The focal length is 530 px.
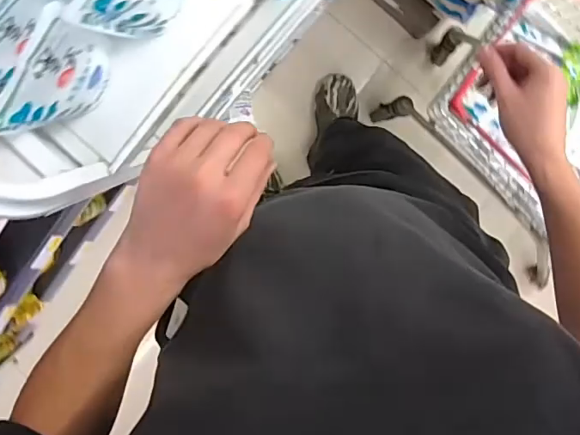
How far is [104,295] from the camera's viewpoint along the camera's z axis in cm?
39.2

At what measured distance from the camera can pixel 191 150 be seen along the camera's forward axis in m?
0.385

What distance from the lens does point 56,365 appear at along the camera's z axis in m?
0.384

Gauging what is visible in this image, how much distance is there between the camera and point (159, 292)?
0.394 meters

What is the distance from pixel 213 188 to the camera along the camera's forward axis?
1.227 feet

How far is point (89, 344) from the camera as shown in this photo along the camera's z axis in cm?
38.1

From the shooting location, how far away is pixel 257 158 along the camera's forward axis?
39.8 cm

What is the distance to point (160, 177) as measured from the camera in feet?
1.257
